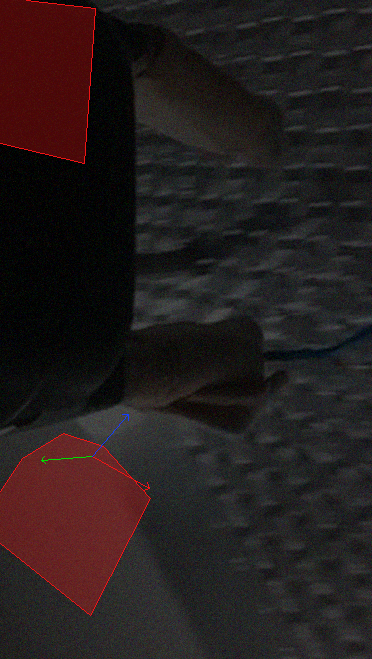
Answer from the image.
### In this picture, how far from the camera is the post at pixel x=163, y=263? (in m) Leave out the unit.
0.286

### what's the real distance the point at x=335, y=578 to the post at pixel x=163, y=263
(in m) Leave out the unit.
0.145

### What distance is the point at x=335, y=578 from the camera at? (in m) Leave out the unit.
0.277

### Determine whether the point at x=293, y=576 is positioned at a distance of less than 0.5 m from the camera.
Yes

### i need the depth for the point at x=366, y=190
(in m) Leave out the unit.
0.244

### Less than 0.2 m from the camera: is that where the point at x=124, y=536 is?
No

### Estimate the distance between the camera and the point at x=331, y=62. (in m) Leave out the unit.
0.246

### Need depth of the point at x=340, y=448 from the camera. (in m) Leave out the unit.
0.267

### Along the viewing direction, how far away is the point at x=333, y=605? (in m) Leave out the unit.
0.279

